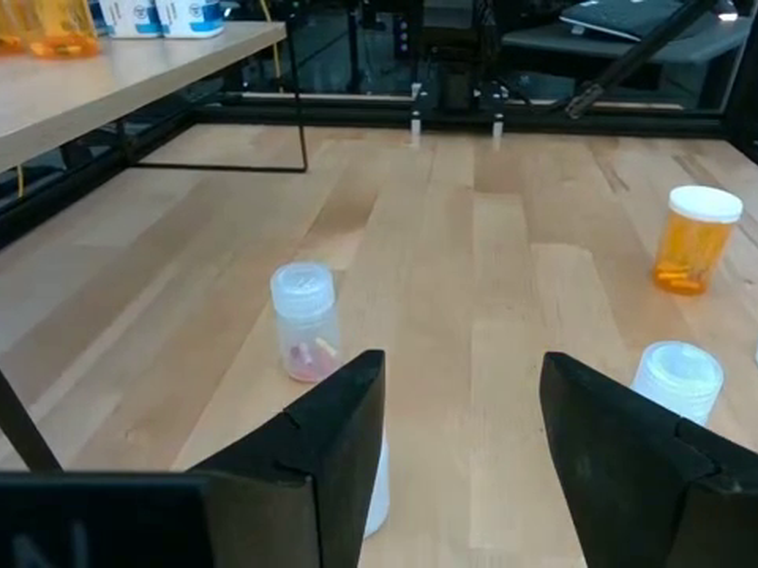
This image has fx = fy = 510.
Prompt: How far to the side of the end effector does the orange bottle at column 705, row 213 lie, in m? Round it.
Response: From here, 0.17 m to the right.

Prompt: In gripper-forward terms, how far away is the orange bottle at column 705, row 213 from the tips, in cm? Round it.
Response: About 23 cm, forward only.

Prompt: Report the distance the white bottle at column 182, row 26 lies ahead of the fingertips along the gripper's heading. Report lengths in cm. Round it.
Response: Something like 33 cm.

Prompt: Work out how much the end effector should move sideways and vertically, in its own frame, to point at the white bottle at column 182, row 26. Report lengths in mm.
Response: Aligning the claw with the white bottle at column 182, row 26 in the end effector's frame takes 192 mm to the left and 112 mm up.

